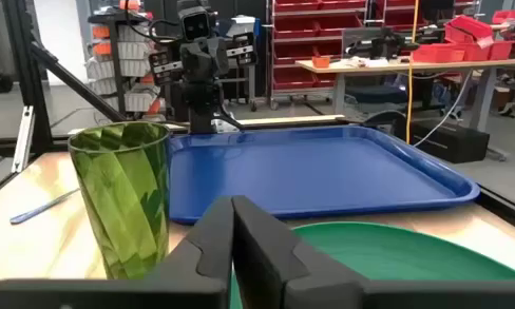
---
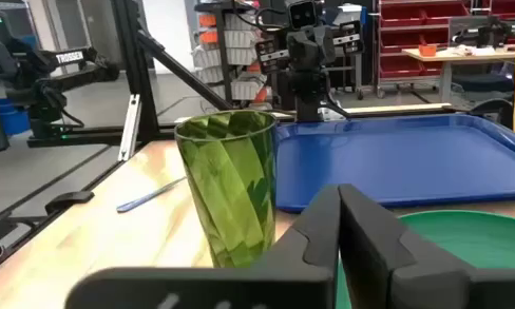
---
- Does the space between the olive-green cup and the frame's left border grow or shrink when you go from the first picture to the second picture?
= grow
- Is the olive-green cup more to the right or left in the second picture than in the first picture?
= right
